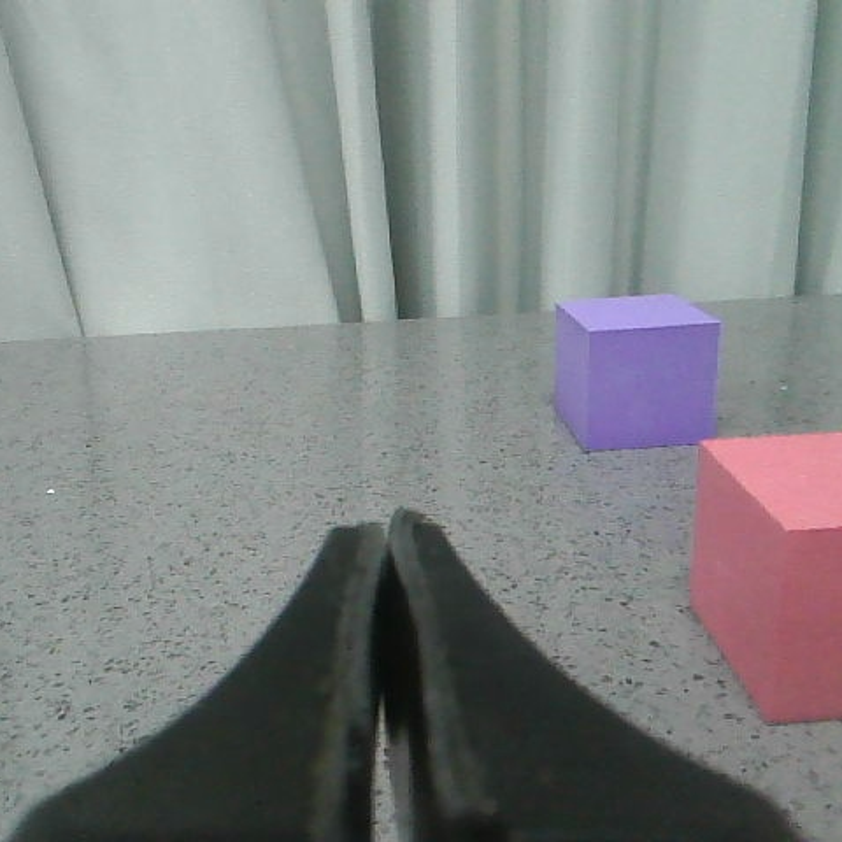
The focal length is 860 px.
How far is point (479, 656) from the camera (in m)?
0.08
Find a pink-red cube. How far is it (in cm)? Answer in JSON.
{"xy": [828, 570], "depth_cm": 21.8}
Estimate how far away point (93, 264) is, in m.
0.65
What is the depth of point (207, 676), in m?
0.26
